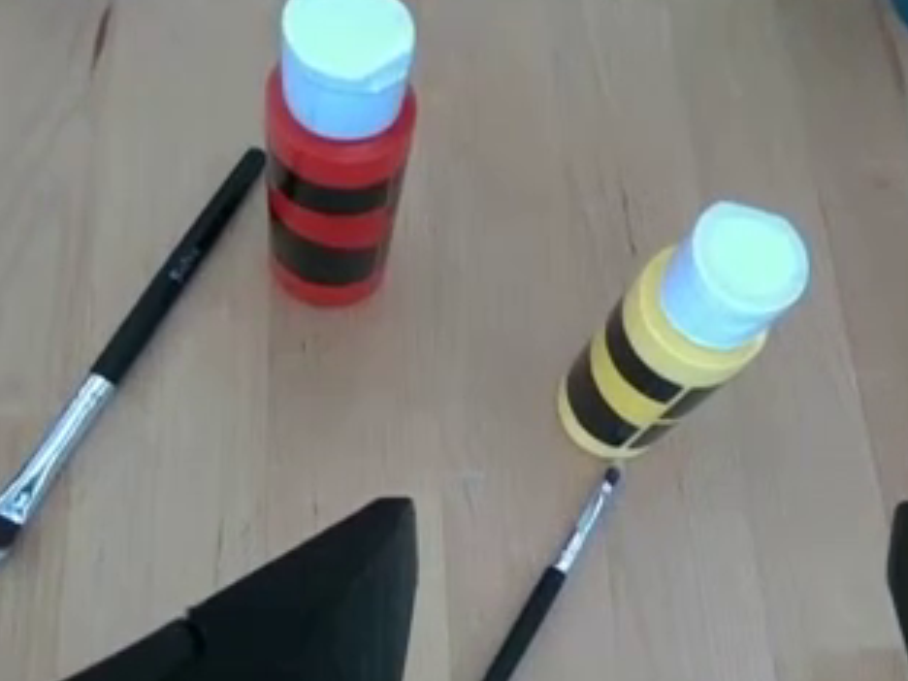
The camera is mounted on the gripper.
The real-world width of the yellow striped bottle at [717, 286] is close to 3.1 cm.
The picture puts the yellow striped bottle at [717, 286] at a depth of 19.8 cm.
